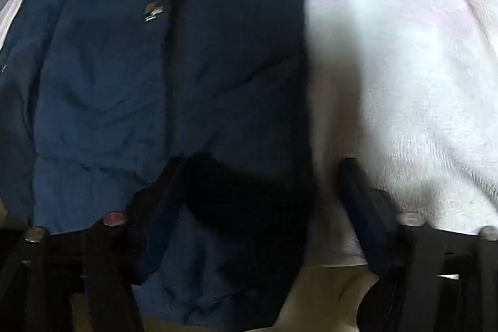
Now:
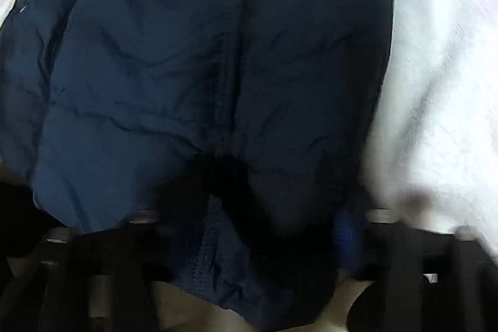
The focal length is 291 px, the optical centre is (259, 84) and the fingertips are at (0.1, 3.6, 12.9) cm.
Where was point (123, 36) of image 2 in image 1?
[80, 88]
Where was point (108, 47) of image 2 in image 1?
[70, 100]
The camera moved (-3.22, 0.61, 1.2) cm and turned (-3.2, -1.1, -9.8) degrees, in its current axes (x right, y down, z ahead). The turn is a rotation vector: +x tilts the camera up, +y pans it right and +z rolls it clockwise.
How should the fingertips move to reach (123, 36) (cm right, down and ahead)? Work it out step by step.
Same point in image 1: (80, 88)
Lens distortion: too large to triangulate
Depth by eye ≈ 14.0 cm
Right of the camera ≈ -7.2 cm
Down from the camera ≈ -2.6 cm
Offset = (right, down, depth) − fingertips = (-7.2, -2.6, 14.0) − (0.1, 3.6, 12.9) = (-7.3, -6.2, 1.1) cm
Between the fingers? no
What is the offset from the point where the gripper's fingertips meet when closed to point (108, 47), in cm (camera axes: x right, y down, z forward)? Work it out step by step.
Same point in image 1: (70, 100)
Lens distortion: too large to triangulate
Depth by eye ≈ 14.1 cm
Right of the camera ≈ -8.2 cm
Down from the camera ≈ -2.0 cm
Offset = (right, down, depth) − fingertips = (-8.2, -2.0, 14.1) − (0.1, 3.6, 12.9) = (-8.3, -5.6, 1.2) cm
Between the fingers? no
